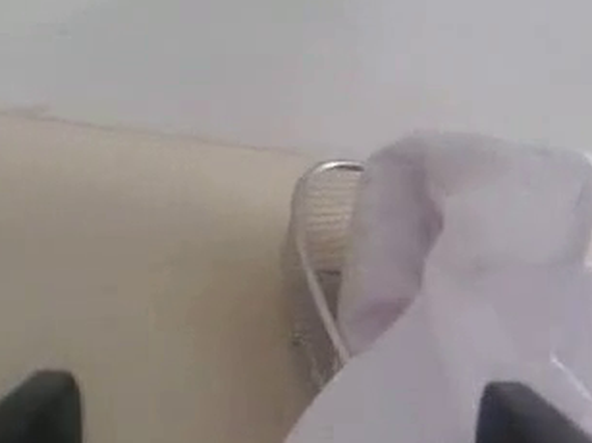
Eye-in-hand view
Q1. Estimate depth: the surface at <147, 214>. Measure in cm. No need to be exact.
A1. 56 centimeters

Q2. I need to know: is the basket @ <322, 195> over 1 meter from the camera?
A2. No

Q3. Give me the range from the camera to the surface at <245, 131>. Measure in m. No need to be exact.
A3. 0.67 meters

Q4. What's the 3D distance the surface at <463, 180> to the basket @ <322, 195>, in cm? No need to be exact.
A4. 19 centimeters

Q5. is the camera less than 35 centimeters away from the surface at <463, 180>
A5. No

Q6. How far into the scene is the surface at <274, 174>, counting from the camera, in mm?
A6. 677 millimeters

